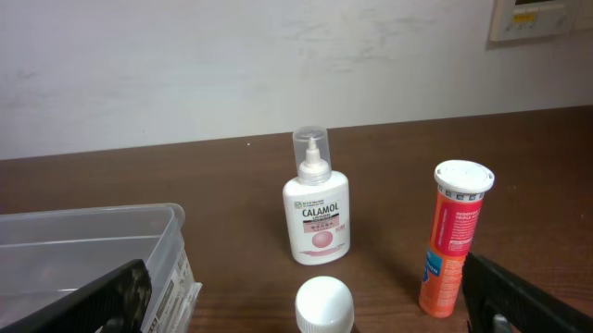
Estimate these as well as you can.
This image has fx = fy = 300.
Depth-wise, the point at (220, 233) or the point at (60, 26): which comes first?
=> point at (220, 233)
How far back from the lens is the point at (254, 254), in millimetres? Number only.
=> 338
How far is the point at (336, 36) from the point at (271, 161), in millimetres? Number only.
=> 257
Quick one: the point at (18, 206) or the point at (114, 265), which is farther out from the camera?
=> point at (18, 206)
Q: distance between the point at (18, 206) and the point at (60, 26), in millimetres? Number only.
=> 326
